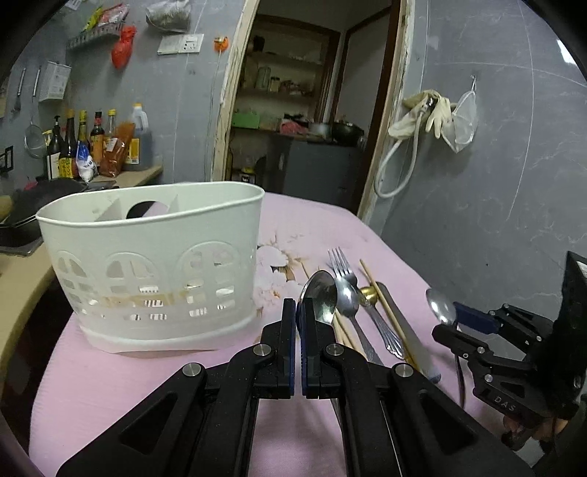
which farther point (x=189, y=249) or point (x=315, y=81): point (x=315, y=81)
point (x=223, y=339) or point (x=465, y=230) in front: point (x=223, y=339)
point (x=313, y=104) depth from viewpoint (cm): 187.4
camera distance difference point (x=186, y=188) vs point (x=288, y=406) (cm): 2.4
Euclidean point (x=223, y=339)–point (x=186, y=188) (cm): 13.1
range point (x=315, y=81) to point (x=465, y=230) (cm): 196.6
